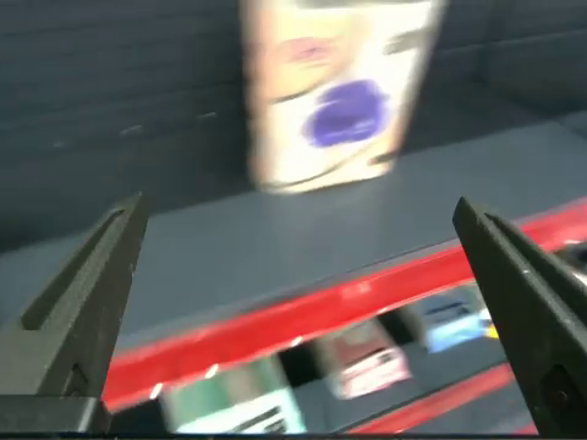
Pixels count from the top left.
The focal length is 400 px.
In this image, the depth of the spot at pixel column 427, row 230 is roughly three hundred ninety-six millimetres.
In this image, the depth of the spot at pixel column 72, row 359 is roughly seventy-nine millimetres.
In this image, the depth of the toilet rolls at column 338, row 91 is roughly three hundred sixty-nine millimetres.
